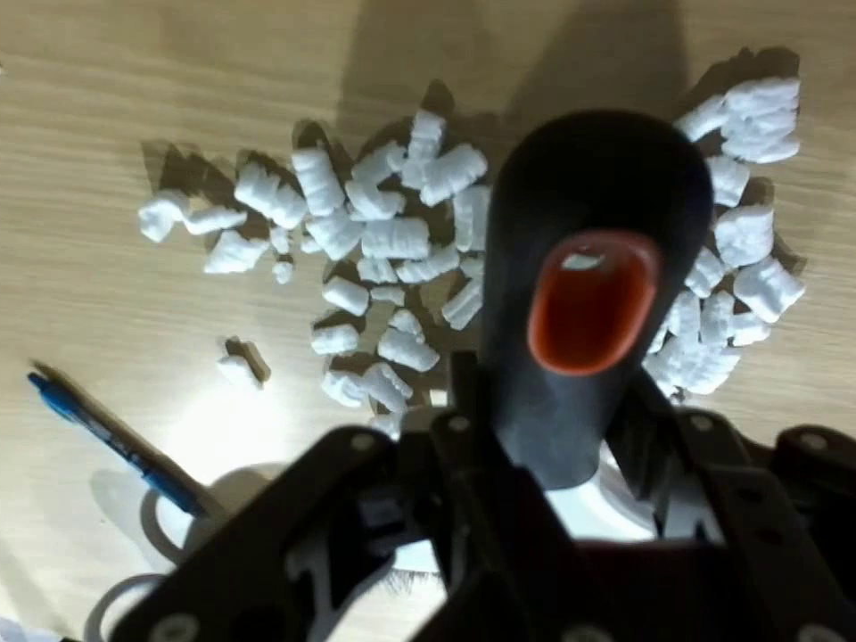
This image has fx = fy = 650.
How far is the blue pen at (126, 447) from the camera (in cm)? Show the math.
Actual span ≈ 13.0 cm
Edges: (29, 372), (203, 507)
Apparent span = √((203 - 29)² + (507 - 372)²) = 220 px
Depth = focal length × actual span / apparent span = 650 × 13.0 / 220 = 38.4 cm
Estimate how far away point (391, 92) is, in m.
0.265
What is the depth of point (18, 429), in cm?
39.6
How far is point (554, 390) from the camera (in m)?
0.131
